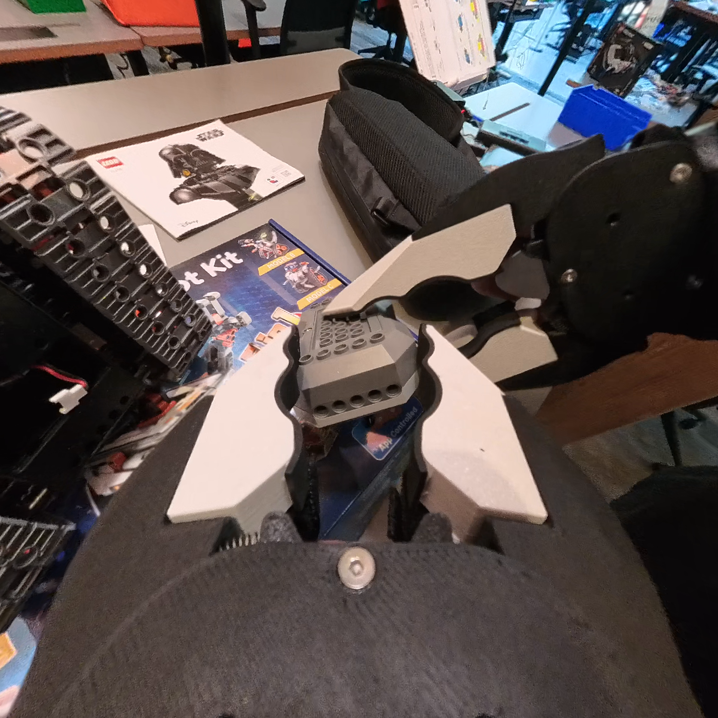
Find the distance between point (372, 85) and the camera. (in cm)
About 51.5 cm.
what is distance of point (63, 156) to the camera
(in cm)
About 10.7 cm.
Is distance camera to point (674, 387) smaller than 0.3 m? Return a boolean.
False
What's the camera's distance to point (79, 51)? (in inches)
About 44.0 in.
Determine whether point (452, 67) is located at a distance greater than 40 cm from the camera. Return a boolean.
True
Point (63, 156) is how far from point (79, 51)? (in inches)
About 68.6 in.
